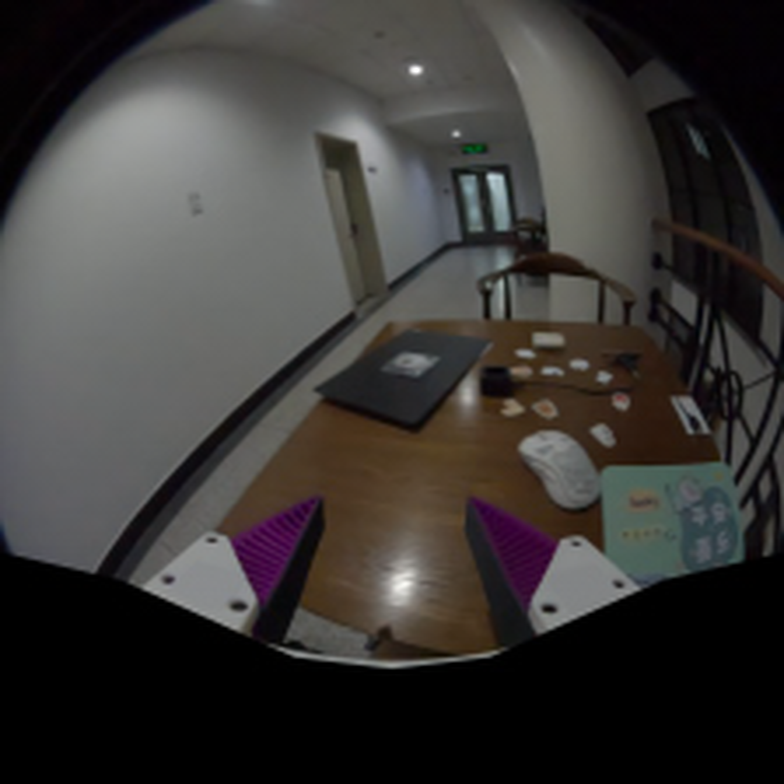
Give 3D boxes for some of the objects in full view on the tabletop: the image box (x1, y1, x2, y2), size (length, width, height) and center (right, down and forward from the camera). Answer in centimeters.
- white computer mouse: [518, 430, 602, 511], [10.9, 6.2, 4.3], [19.3, 9.1, 30.4] cm

